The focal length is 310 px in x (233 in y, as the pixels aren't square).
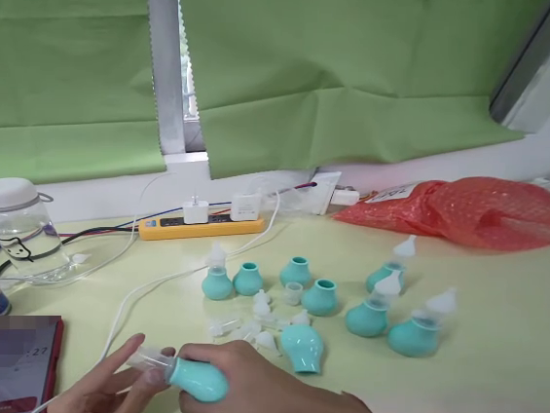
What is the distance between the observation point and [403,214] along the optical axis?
23.52 inches

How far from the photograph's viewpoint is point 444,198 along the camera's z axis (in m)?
0.55

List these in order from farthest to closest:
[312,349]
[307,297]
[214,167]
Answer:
[214,167] > [307,297] > [312,349]

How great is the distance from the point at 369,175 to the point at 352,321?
1.652ft

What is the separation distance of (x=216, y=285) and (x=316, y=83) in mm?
451

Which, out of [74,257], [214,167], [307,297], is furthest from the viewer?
[214,167]

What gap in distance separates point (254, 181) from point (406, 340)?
42.2cm

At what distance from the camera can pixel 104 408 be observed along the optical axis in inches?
6.31

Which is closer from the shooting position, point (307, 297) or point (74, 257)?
point (307, 297)

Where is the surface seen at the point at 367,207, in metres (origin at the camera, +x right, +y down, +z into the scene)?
(0.153, 0.009, 0.634)

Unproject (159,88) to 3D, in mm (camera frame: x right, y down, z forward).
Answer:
(-204, -273, 566)

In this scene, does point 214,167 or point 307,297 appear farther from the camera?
point 214,167

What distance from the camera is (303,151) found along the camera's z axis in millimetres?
625

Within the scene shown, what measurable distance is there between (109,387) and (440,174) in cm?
80.6

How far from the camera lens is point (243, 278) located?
0.38 meters

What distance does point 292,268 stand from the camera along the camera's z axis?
0.40 meters

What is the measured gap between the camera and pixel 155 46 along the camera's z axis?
1.742 feet

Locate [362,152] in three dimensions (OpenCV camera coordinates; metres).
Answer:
(0.149, -0.126, 0.693)

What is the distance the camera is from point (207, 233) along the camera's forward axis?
0.53 meters

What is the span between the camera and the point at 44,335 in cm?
25.1

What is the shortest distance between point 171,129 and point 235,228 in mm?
283

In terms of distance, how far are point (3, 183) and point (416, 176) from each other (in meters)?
0.76
